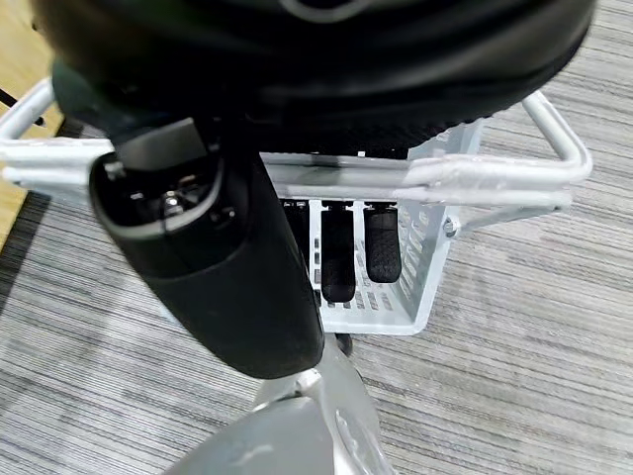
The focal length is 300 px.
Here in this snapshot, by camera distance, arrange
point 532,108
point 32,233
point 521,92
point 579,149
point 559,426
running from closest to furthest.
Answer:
point 521,92 → point 579,149 → point 532,108 → point 559,426 → point 32,233

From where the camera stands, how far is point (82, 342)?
555 millimetres

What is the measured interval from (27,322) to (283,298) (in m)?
0.747

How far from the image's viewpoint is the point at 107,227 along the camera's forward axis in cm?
5.5

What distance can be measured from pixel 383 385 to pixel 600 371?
363mm

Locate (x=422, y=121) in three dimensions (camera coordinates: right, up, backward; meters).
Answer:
(0.024, 0.028, -0.067)

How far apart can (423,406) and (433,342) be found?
0.105 m

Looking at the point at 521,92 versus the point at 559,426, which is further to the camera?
the point at 559,426

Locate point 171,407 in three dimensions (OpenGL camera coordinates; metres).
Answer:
(-0.257, -0.284, -0.527)

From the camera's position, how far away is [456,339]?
0.519 meters

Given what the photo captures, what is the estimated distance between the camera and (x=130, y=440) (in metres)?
0.518

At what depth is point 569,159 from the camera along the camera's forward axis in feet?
0.376

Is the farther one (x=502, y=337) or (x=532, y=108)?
(x=502, y=337)

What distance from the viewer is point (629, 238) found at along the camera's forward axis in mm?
534

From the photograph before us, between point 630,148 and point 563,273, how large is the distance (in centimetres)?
29.6

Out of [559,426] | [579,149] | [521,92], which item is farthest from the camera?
[559,426]

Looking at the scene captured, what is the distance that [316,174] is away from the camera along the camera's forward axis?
10.2 centimetres

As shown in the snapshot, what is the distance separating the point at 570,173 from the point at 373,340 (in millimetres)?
463

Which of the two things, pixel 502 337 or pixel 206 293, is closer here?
pixel 206 293

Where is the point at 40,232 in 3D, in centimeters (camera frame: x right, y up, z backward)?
(-56.4, 3.0, -60.4)

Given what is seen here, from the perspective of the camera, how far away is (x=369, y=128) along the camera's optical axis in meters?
0.067

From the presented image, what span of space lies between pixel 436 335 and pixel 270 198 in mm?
533

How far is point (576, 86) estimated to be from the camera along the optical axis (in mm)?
605
